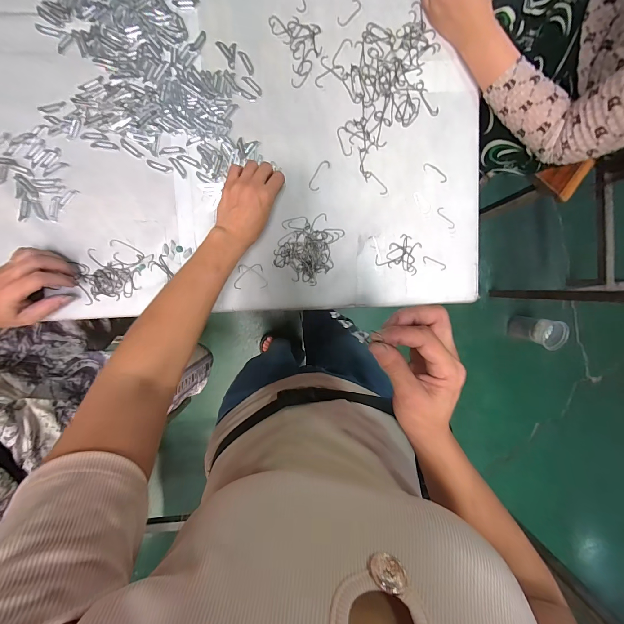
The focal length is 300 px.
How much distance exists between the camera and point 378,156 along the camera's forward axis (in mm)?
466

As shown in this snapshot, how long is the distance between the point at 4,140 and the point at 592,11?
2.785 ft

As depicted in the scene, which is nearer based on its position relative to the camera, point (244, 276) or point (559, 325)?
point (244, 276)

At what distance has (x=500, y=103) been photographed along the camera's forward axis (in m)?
0.450

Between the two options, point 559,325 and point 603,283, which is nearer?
point 603,283

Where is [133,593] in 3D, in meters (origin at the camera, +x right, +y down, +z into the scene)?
(-0.087, 0.136, 0.146)

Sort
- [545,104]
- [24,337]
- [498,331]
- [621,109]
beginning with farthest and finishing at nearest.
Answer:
[498,331] → [24,337] → [545,104] → [621,109]

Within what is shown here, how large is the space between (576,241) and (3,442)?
1.929 meters

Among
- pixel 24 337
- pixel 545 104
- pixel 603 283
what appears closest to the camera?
pixel 545 104

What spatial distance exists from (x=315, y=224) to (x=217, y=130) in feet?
0.638

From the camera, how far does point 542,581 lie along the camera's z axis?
0.902 ft

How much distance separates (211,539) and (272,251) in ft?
1.204

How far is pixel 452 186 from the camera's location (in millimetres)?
482

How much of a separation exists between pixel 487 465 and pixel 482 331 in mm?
649

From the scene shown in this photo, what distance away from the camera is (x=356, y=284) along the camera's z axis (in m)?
0.481

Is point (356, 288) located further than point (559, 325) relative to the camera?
No

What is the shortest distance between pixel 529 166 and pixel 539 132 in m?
0.190

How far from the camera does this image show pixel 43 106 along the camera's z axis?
417 millimetres

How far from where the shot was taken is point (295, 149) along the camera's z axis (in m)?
0.454

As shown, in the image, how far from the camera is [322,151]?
45.7 centimetres

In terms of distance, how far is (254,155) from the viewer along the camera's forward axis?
44.6cm

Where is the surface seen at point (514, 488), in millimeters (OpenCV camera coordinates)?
(960, 836, 1432)

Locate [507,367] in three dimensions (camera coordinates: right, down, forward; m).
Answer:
(0.982, 0.278, 1.515)
